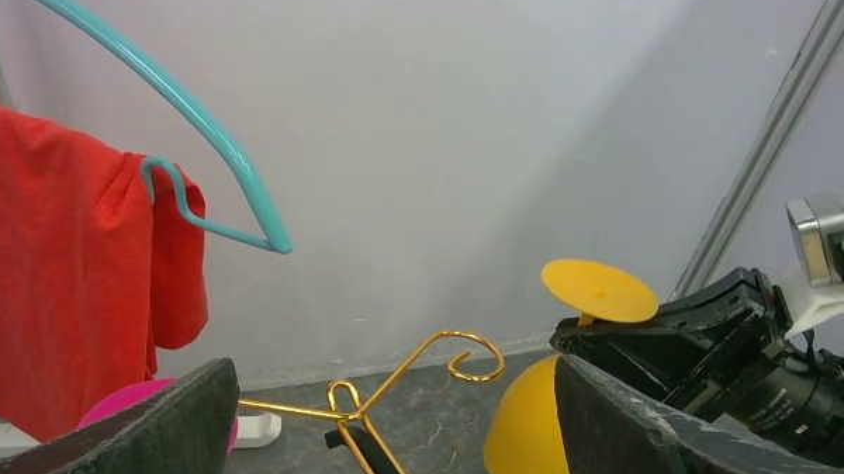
**What lateral offset do the fingertips have to make up to be aligned with the red cloth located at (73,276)?**
Left 0.169 meters

**After a 0.2 meters push forward along its pointing axis, is the end effector still shy of the red cloth?**
No

